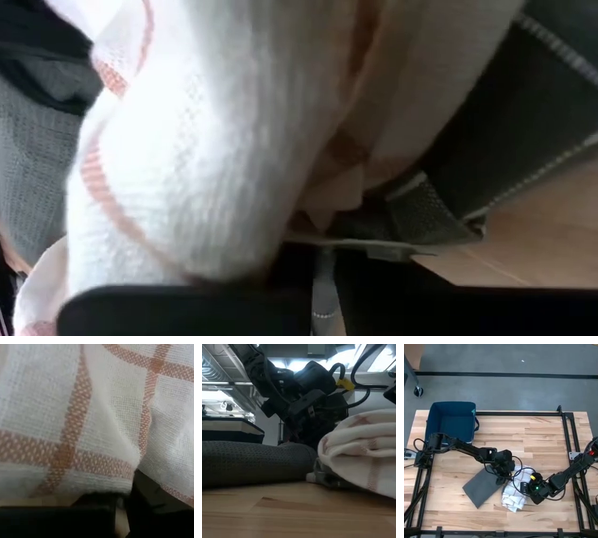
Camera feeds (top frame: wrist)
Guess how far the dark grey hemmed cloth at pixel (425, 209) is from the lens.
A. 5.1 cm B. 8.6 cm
B
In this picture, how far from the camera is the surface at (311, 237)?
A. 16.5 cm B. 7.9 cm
B
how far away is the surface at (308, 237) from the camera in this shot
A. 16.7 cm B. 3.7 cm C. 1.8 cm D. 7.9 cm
D
